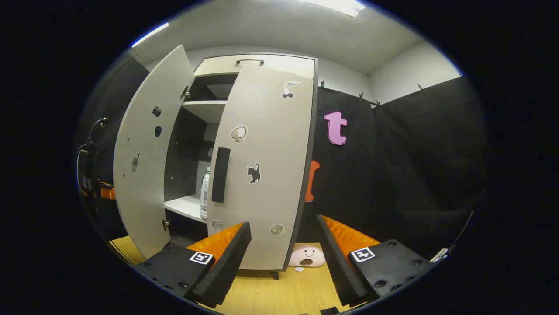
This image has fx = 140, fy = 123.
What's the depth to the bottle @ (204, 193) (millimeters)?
roughly 396 millimetres
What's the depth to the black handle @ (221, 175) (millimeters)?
roughly 351 millimetres
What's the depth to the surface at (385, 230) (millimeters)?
roughly 681 millimetres
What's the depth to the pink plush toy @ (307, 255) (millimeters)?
roughly 558 millimetres
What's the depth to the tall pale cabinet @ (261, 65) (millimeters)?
roughly 472 millimetres
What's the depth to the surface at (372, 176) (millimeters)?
roughly 923 millimetres
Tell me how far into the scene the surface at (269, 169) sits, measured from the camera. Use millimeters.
roughly 405 millimetres
